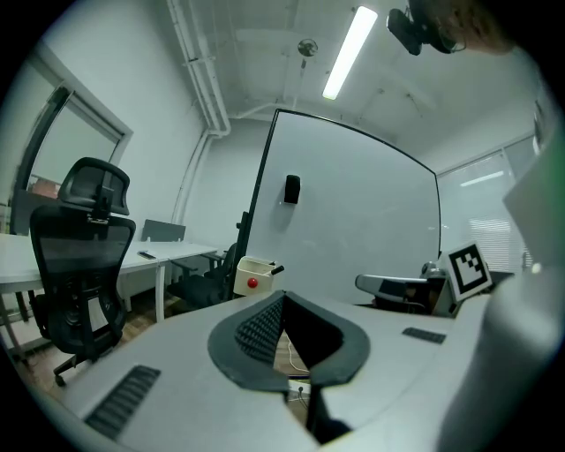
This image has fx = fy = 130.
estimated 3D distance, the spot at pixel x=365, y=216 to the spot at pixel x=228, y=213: 2.01m
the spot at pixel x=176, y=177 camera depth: 1.63m
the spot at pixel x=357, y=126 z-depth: 2.15m
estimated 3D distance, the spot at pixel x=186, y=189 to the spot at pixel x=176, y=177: 0.29m
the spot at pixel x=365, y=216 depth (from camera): 0.53m
